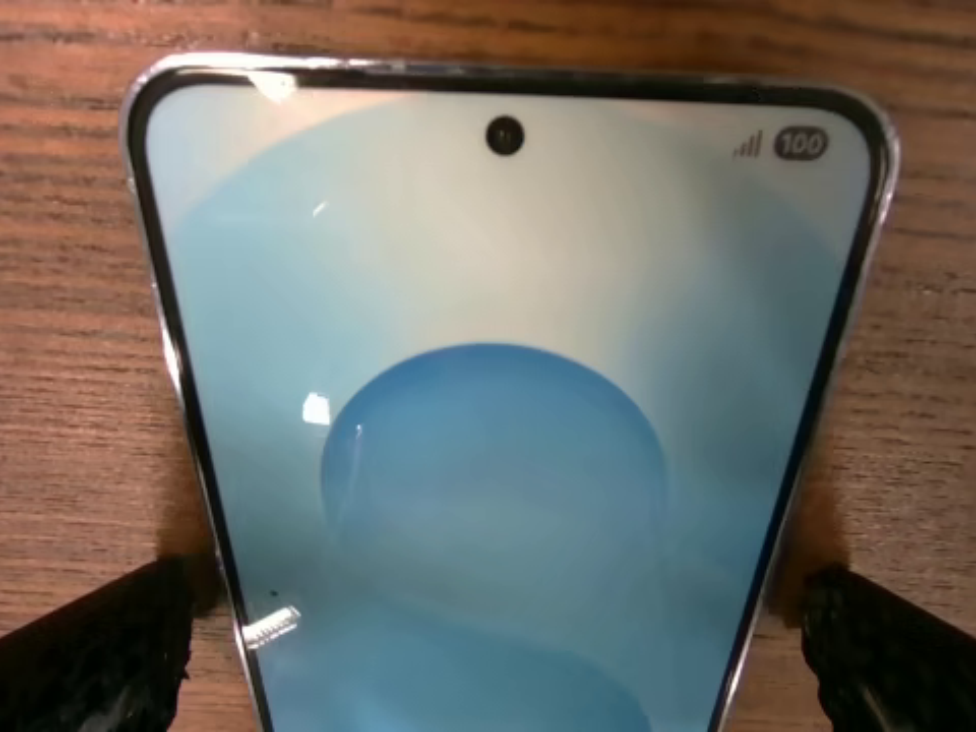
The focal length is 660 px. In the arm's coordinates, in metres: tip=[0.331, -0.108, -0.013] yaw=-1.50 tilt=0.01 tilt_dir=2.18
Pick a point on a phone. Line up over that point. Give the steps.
Phone: pixel (505, 267)
Going straight down, the gripper lands at: (503, 600)
Error right in the picture ≈ 0.000 m
Error up in the picture ≈ 0.050 m
Picture right, in the arm's axes = (cos(yaw), sin(yaw)) = (cos(-1.50), sin(-1.50)) = (0.071, -0.997)
Picture up, in the arm's axes = (-sin(yaw), cos(yaw)) = (0.997, 0.071)
Move = error right · picture right + error up · picture up = 0.000 · (0.071, -0.997) + 0.050 · (0.997, 0.071) = (0.050, 0.004) m
Target = tip + move = (0.331, -0.108) + (0.050, 0.004) = (0.381, -0.104) m
Length of the move = √(0.050² + 0.004²) = 0.050 m
Lined up already (within 0.02 m)? 0.050 ≥ 0.02, so no
